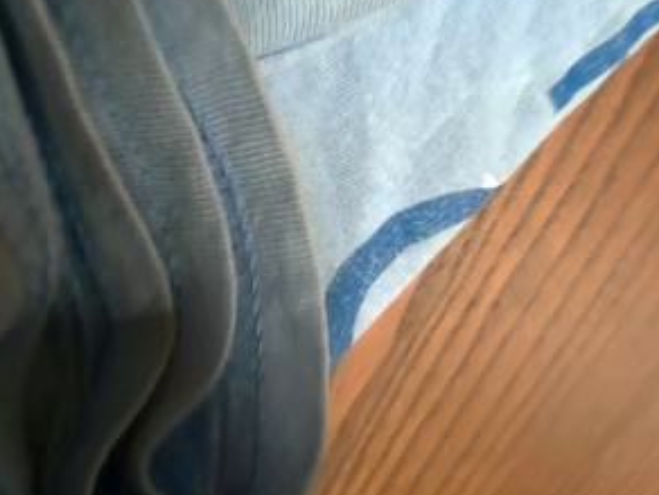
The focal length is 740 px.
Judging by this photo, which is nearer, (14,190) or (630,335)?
(14,190)

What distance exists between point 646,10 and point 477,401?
9.4 cm

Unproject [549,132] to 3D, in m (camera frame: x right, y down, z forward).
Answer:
(0.041, -0.021, 0.151)

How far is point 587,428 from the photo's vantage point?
0.720 feet

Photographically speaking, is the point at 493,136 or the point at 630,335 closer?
the point at 493,136

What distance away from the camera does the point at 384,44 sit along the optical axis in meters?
0.126

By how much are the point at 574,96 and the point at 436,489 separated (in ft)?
0.351

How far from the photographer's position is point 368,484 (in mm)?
186

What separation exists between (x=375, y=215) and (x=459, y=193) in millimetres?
17

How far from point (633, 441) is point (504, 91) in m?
0.138

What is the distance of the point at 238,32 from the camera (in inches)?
4.16

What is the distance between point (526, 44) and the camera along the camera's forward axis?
14.0cm

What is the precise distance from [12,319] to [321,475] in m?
0.102

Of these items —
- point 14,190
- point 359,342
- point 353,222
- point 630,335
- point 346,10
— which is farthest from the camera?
point 630,335

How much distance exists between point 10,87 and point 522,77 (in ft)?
0.303

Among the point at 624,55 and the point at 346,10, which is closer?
the point at 346,10

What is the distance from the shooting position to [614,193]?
0.181 metres

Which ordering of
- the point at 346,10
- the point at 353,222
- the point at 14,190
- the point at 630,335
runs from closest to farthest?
the point at 14,190, the point at 346,10, the point at 353,222, the point at 630,335

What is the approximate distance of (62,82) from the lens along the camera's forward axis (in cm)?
9.2

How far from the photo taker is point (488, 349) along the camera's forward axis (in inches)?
7.26

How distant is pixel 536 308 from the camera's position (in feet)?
0.611

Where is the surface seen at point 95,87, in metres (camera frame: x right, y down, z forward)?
(-0.031, -0.021, 0.095)

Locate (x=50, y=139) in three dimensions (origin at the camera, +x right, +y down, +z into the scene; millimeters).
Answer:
(-36, -14, 92)
